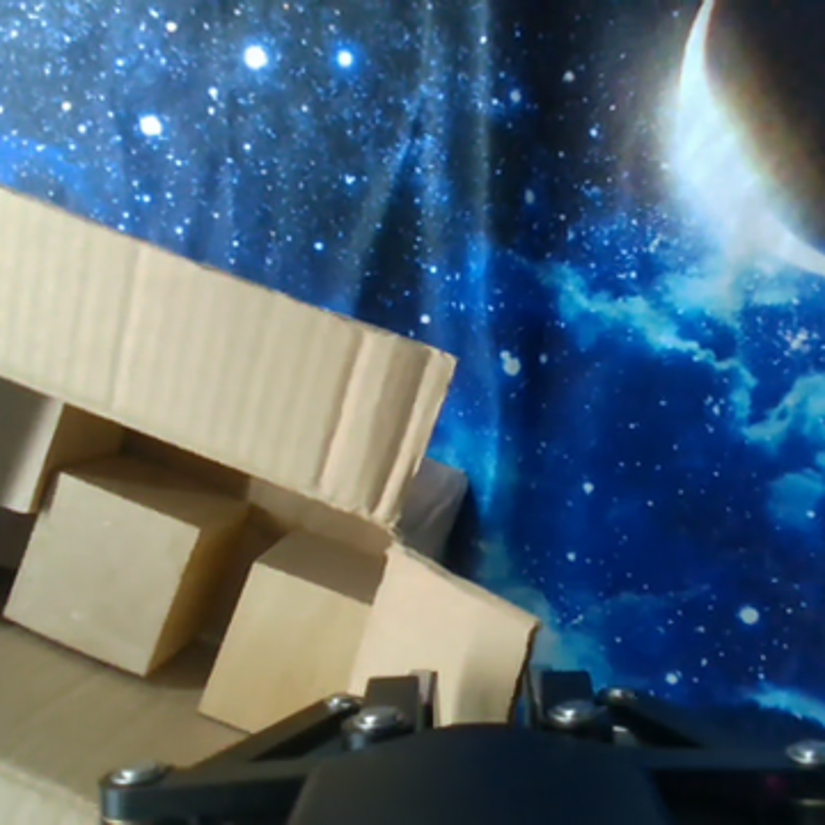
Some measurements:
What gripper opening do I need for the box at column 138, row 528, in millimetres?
Looks like 71 millimetres.
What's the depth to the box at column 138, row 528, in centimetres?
I'd say 37.6 centimetres.
